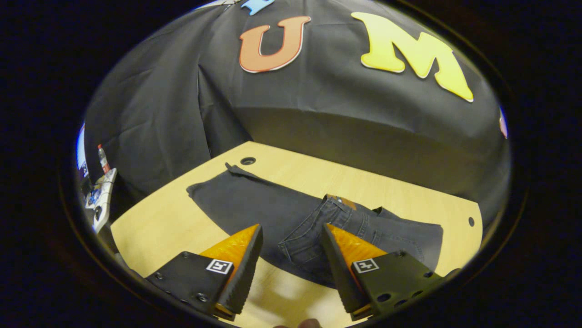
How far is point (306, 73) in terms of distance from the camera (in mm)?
373

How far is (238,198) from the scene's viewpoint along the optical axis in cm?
32.0

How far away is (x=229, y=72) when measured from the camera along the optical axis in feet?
1.589

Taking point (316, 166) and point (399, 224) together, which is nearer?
point (399, 224)

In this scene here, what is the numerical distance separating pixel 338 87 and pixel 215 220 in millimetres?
505

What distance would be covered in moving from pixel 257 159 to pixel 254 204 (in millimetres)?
279

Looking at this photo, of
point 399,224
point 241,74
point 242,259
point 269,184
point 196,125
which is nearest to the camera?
point 242,259

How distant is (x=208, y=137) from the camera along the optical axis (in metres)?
0.749

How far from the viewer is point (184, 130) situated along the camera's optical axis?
0.700 m

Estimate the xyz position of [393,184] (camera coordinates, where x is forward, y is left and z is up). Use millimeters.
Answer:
(393, -334, -62)

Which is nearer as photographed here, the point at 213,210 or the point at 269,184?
the point at 213,210

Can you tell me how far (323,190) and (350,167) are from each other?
187 mm

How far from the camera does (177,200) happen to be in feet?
0.994

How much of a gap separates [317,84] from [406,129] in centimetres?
31.0

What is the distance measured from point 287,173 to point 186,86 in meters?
0.841

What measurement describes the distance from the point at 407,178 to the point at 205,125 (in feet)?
3.304

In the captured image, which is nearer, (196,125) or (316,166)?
(316,166)

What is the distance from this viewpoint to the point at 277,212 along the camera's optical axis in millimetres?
284

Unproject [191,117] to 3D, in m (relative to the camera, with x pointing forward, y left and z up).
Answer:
(0.675, 0.609, 0.342)

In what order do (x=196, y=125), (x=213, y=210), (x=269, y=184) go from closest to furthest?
(x=213, y=210) → (x=269, y=184) → (x=196, y=125)

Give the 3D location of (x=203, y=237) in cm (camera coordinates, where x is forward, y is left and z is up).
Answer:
(21.7, 17.3, -15.6)

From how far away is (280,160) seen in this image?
21.29 inches

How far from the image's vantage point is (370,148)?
419 mm
